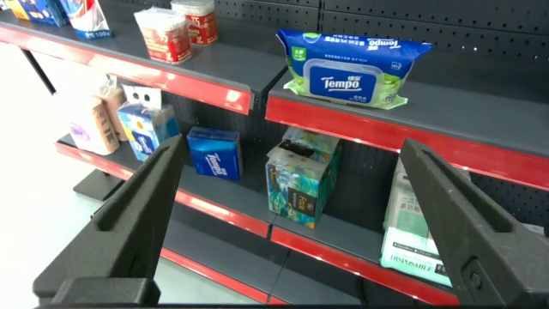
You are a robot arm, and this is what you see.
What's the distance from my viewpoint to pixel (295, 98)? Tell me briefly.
Depth: 17.0 inches.

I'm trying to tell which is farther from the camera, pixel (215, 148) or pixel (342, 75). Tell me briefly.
Looks like pixel (215, 148).

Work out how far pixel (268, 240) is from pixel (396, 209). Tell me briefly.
Around 19.5 inches.

